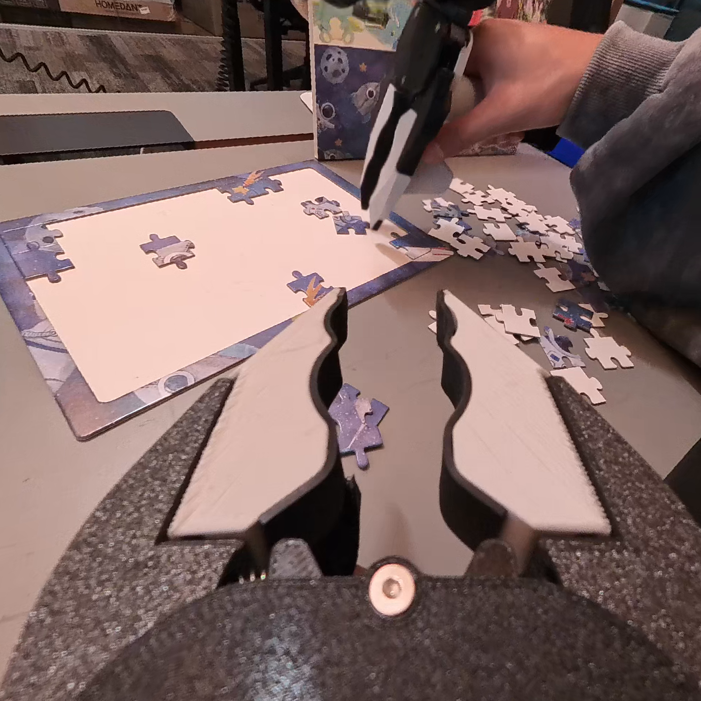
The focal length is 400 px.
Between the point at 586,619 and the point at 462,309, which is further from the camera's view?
the point at 462,309

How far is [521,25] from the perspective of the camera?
24.6 cm

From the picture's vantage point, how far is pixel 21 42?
8.453 ft

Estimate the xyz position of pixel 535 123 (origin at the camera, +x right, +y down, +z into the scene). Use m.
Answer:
(0.133, -0.162, 0.259)

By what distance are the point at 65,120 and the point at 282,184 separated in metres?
0.248

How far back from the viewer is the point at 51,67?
7.790 ft

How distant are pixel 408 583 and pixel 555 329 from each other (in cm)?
29.4

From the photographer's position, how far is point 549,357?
276 millimetres

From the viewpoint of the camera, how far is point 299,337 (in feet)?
0.358

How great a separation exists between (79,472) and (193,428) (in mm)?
157

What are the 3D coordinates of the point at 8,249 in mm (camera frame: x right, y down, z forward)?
(-234, -72, 306)

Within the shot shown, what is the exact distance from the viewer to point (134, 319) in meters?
0.272

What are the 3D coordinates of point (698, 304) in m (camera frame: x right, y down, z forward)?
(0.252, -0.033, 0.255)

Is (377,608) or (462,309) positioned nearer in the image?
(377,608)

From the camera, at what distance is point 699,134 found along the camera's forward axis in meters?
0.200

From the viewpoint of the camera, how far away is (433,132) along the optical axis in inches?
10.36

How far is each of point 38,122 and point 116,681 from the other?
560 mm

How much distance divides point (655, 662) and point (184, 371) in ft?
0.799

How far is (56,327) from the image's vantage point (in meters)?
0.262

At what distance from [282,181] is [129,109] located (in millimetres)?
234
